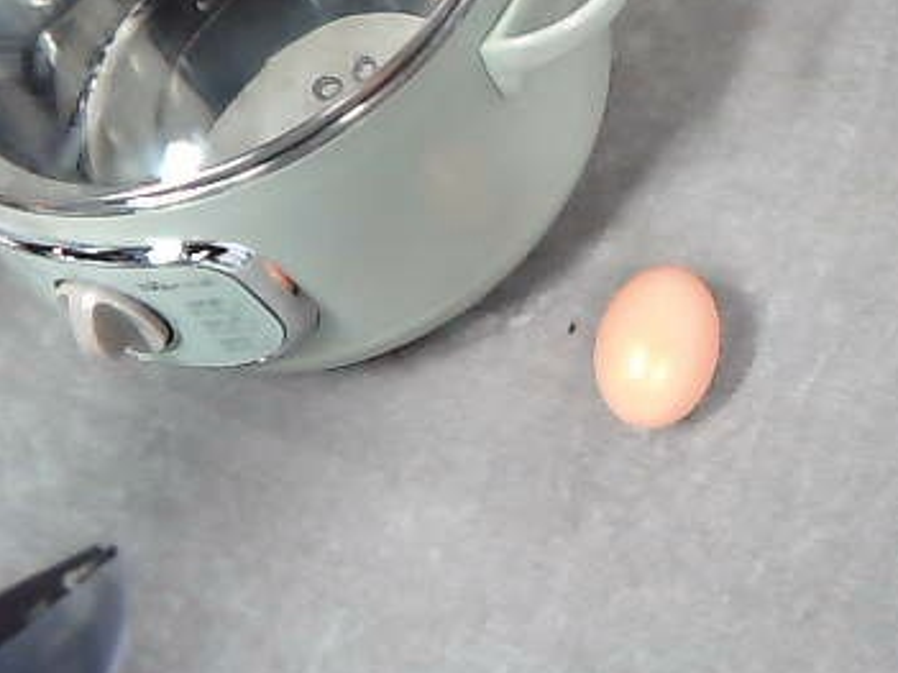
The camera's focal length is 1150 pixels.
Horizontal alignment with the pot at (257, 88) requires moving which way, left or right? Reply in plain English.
In the photo, the pot at (257, 88) is found to the left of the gripper.
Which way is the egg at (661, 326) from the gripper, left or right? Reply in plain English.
Compared with the jaws, the egg at (661, 326) is off to the right.
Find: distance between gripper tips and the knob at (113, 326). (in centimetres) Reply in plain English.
Measured from the fingertips, the knob at (113, 326) is 29.7 cm away.
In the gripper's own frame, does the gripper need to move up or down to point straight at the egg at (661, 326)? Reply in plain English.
To aim directly at the egg at (661, 326), the end effector must shift, in its own frame, down.
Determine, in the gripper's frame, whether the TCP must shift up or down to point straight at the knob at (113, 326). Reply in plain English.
To aim directly at the knob at (113, 326), the end effector must shift, in its own frame, down.
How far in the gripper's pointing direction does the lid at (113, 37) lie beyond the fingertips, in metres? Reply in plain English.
Ignoring sideways offset, the lid at (113, 37) is ahead of the fingertips along the approach axis by 0.386 m.
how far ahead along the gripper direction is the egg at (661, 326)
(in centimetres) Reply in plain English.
Projected onto the approach axis, the distance from the fingertips to the egg at (661, 326) comes to 24.9 cm.
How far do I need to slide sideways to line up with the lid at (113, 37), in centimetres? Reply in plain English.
Measured left/right from the fingertips, the lid at (113, 37) sits 18.1 cm left.
